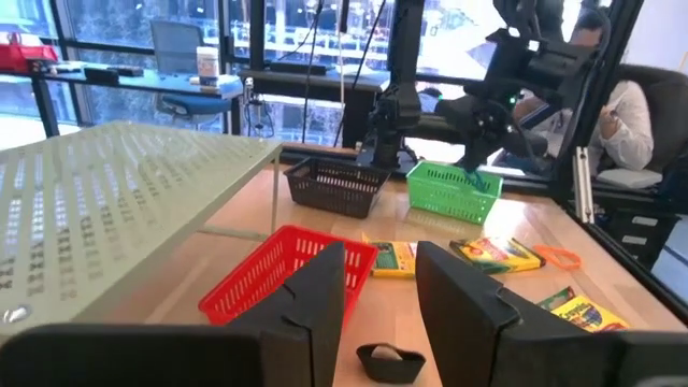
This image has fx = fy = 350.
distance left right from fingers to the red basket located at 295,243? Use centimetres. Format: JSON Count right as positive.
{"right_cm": -7.0}
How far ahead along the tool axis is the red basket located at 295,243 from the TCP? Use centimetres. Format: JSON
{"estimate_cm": 25.7}
